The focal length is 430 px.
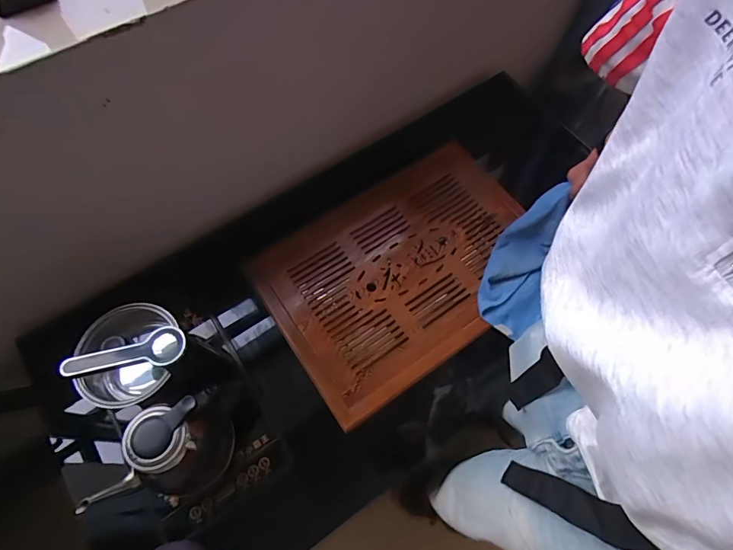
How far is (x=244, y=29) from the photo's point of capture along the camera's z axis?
25.94 inches

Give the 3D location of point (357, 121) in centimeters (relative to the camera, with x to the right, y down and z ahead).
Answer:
(-1.9, -35.9, 100.0)

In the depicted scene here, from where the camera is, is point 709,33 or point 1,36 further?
point 1,36

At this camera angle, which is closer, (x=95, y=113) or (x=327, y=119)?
(x=95, y=113)

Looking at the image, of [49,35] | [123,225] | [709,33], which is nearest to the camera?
[709,33]

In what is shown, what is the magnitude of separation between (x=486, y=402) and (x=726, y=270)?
2.328 ft

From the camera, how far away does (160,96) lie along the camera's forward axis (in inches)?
26.12

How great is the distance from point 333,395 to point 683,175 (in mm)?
631

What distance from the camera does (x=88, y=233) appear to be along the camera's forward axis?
777mm

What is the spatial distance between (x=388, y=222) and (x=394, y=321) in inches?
8.47

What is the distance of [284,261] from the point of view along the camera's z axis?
842 mm

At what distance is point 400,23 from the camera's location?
86.2cm

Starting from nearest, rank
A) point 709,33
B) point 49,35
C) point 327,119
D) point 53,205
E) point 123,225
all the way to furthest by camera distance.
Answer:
1. point 709,33
2. point 49,35
3. point 53,205
4. point 123,225
5. point 327,119

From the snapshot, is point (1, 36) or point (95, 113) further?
point (1, 36)

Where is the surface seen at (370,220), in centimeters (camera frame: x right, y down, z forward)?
(1.0, -11.2, 87.7)

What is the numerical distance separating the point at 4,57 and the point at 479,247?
35.62 inches

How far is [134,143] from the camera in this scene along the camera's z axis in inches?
27.20

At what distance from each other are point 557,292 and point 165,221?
0.773m

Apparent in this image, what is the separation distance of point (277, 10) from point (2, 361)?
0.814 metres

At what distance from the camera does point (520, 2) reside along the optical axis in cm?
100.5

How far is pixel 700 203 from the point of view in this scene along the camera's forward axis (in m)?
0.179

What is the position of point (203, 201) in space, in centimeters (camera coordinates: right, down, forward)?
(-32.4, -14.7, 87.1)

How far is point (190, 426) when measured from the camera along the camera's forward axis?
61.9cm
